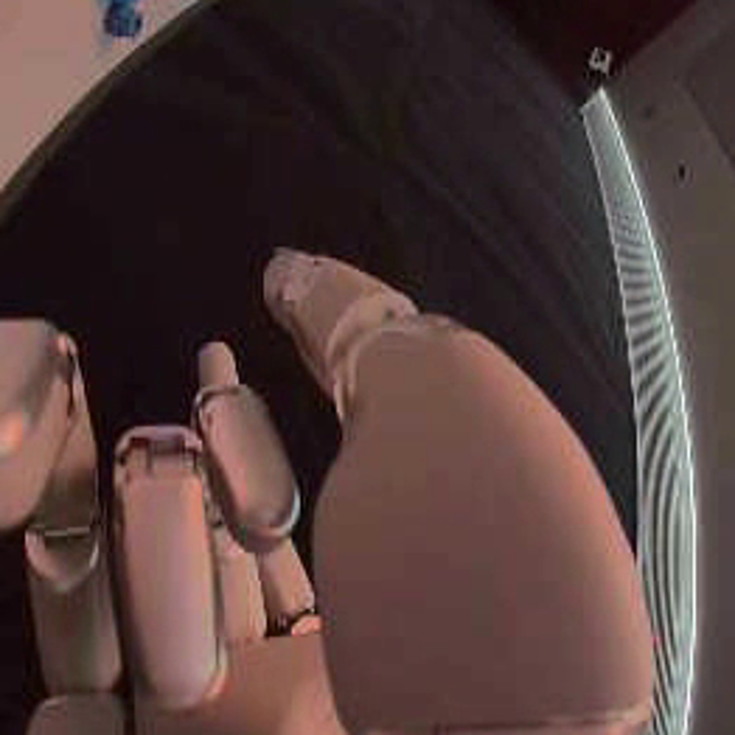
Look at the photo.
[request] Straight-line distance, the spot at (391,79) to the spot at (584,180)? (Unit: m) Number only.
[reply] 1.4
[request] Of the spot at (425,51) and the spot at (391,79), which one is farther from the camera?
[reply] spot at (425,51)
[request] closest to cam between the spot at (105,63) and the spot at (624,214)?
[reply] spot at (105,63)
[request] what's the gap in depth from the spot at (467,102) to the spot at (584,180)
(Unit: m) Number only.
[reply] 0.5
[request] What depth would a depth sensor at the camera report for the spot at (506,259)? (Unit: m) Number only.
[reply] 1.1
